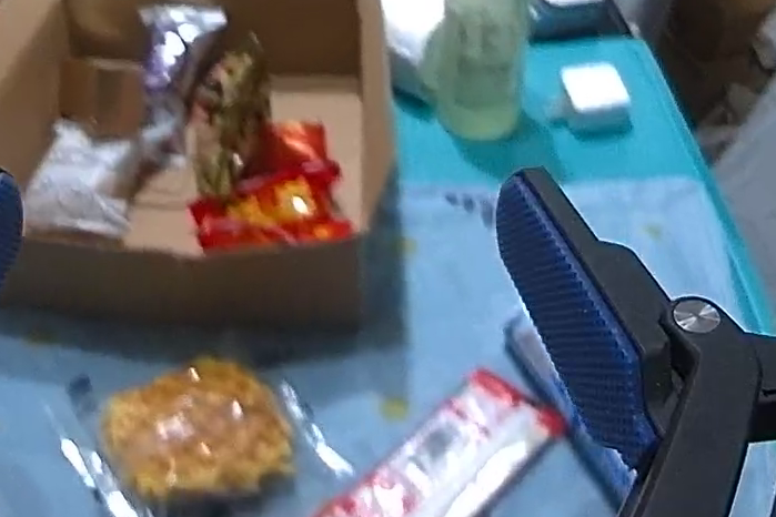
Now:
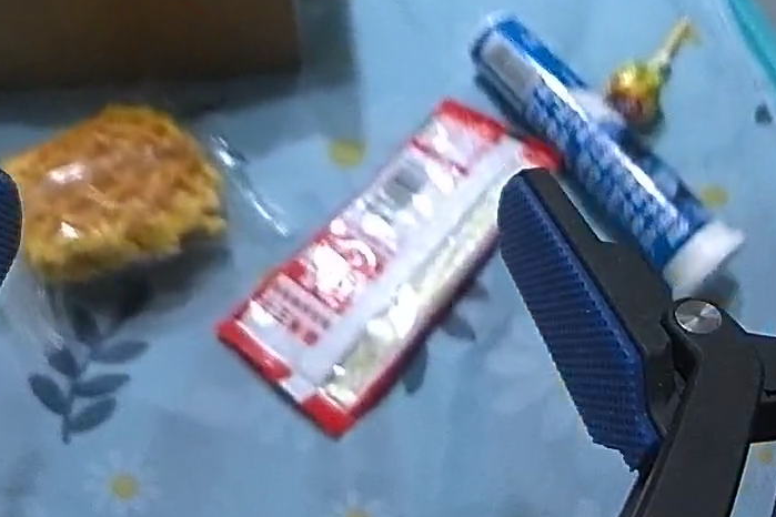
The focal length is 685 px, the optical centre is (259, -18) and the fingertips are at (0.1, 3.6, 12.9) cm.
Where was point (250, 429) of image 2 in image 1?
out of view
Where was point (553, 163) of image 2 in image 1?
[558, 427]
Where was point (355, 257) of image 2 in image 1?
[395, 496]
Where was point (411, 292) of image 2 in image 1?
out of view
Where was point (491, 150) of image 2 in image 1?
[510, 415]
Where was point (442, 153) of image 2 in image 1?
[471, 416]
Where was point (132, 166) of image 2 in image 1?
[222, 420]
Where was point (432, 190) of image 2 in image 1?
[460, 446]
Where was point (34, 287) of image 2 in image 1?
[140, 507]
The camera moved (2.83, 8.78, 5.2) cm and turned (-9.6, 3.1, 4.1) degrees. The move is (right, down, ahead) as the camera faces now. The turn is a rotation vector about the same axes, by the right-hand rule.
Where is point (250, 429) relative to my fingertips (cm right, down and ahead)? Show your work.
In image 1: out of view, so can't triangulate
Estimated depth ≈ 19.0 cm
Right of the camera ≈ -0.3 cm
Down from the camera ≈ 14.7 cm
Offset = (right, down, depth) − fingertips = (-0.3, 14.7, 19.0) − (0.1, 3.6, 12.9) = (-0.4, 11.1, 6.1) cm
If I closed now, would that point be between the fingertips? no
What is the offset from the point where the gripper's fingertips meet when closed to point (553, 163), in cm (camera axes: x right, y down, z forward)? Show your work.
In image 1: (558, 427)
Lens distortion: too large to triangulate
Estimated depth ≈ 24.3 cm
Right of the camera ≈ 11.5 cm
Down from the camera ≈ 7.1 cm
Offset = (right, down, depth) − fingertips = (11.5, 7.1, 24.3) − (0.1, 3.6, 12.9) = (11.4, 3.5, 11.4) cm
If I closed now, would that point be between the fingertips? no
